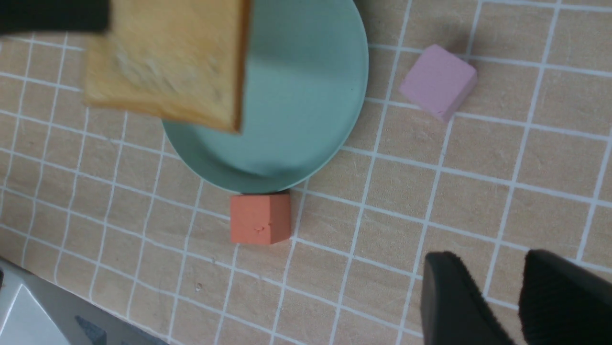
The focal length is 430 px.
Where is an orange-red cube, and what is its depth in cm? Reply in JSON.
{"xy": [260, 217], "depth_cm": 31.9}
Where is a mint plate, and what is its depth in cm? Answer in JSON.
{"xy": [306, 95], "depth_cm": 34.2}
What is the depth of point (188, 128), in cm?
37.2
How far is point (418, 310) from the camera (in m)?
0.309
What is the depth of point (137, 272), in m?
0.400
